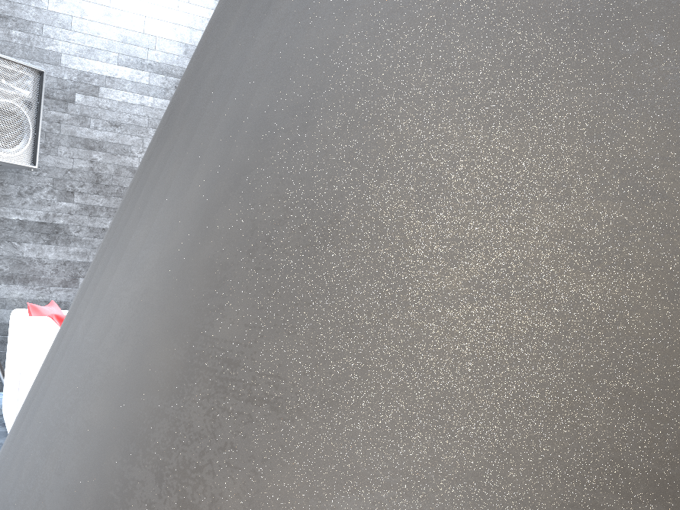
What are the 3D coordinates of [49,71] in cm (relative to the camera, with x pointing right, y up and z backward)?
(-216, 137, -506)

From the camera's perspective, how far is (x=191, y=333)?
0.24 meters

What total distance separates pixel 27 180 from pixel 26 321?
1763 millimetres

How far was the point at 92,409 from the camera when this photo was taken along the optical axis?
27cm

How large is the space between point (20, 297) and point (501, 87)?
17.6 ft

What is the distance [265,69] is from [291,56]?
0.02m

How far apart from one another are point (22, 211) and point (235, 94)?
17.1 feet

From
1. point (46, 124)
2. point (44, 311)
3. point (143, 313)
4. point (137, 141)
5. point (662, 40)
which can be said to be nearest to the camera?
point (662, 40)

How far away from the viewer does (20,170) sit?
4973 millimetres

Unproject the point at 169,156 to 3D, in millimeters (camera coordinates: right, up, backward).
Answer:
(-85, 49, -338)

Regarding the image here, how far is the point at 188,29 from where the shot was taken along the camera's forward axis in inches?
219

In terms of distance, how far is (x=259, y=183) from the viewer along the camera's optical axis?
252 mm

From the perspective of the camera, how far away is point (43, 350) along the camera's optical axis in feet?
11.6

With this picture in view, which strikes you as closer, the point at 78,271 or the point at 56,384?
the point at 56,384

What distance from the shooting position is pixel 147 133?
5.42 metres

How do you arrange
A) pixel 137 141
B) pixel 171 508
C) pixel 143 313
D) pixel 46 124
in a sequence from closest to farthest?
pixel 171 508, pixel 143 313, pixel 46 124, pixel 137 141

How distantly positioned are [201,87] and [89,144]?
5255mm

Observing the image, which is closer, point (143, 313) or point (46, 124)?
point (143, 313)

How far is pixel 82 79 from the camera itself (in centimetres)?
517

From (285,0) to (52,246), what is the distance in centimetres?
524

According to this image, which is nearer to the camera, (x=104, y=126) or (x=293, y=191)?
(x=293, y=191)

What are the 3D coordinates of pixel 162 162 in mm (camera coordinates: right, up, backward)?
(-90, 47, -343)

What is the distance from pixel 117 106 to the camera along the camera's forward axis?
17.4ft
